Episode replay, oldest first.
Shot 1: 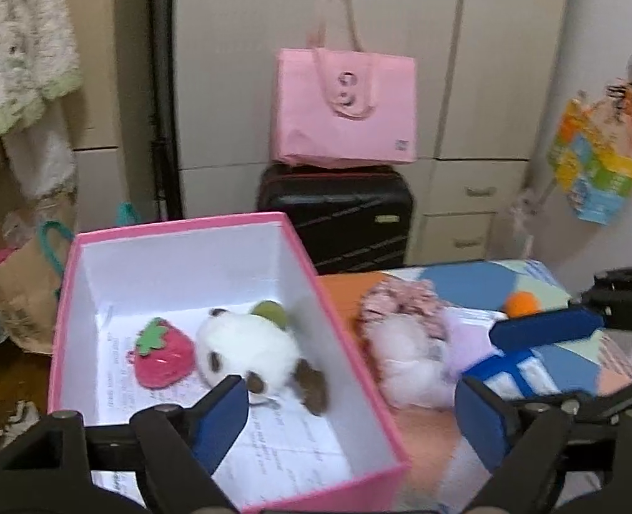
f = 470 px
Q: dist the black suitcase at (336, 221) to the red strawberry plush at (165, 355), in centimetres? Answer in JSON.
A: {"answer_cm": 69.4}
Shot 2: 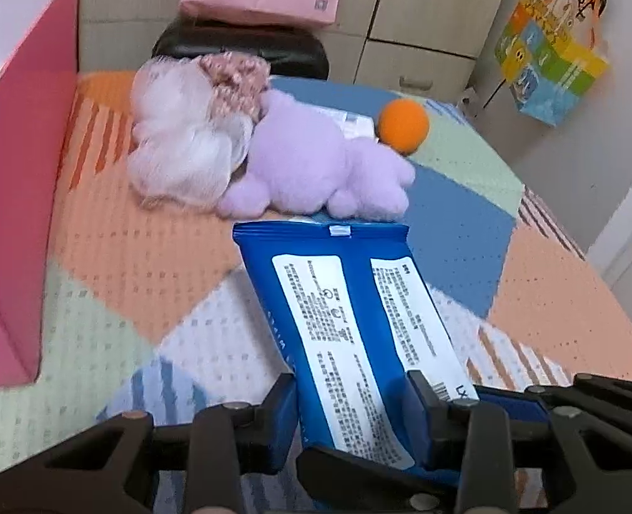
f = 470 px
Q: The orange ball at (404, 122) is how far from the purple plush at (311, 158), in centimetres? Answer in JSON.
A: {"answer_cm": 11.0}
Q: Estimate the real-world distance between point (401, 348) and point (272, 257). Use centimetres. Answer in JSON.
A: {"answer_cm": 5.7}
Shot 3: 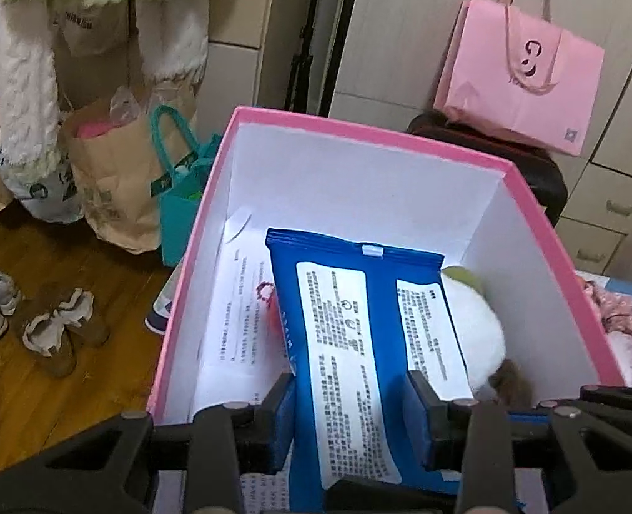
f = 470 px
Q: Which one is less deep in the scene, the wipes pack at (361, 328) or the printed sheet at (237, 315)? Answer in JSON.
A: {"answer": "wipes pack"}
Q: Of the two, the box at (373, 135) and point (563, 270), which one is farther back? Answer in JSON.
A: {"answer": "box at (373, 135)"}
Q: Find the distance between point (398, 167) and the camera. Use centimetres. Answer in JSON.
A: {"answer_cm": 32.0}
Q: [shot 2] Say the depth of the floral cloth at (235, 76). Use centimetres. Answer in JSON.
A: {"answer_cm": 28.1}
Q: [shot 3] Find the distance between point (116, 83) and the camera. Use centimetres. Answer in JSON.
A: {"answer_cm": 109.5}
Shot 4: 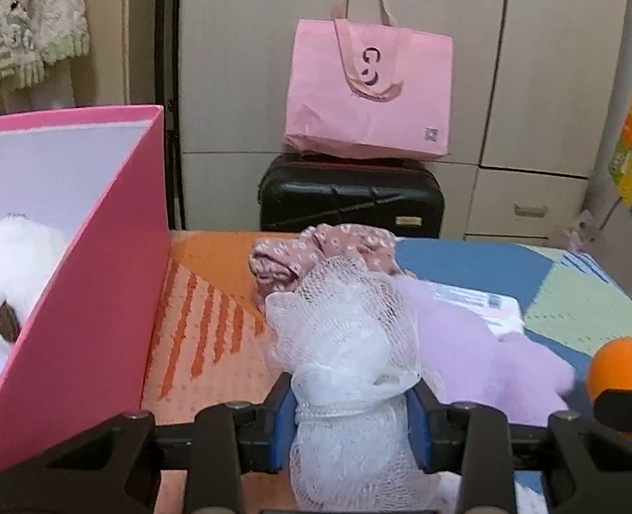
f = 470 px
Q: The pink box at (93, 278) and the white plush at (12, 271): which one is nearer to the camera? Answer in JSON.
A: {"answer": "pink box"}
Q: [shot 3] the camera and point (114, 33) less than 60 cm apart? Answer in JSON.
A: {"answer": false}
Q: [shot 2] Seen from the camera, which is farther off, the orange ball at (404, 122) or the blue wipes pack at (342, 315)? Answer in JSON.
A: {"answer": "orange ball"}
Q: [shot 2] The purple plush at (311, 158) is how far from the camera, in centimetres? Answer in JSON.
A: {"answer_cm": 26.0}
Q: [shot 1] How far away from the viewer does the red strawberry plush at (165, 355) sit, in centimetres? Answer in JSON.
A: {"answer_cm": 38.0}
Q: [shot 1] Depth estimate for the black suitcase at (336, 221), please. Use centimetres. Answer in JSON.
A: {"answer_cm": 103.1}
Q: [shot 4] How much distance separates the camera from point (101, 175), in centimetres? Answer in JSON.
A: {"answer_cm": 30.0}
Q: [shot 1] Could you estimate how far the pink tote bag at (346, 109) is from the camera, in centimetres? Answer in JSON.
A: {"answer_cm": 100.0}
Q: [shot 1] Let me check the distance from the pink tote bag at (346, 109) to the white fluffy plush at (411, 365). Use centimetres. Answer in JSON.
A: {"answer_cm": 74.8}
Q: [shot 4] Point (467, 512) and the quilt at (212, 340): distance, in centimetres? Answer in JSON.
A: {"answer_cm": 21.7}
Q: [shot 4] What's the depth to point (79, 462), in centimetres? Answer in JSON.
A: {"answer_cm": 7.5}
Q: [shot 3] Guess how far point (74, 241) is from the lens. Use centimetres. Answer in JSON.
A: {"answer_cm": 119.8}
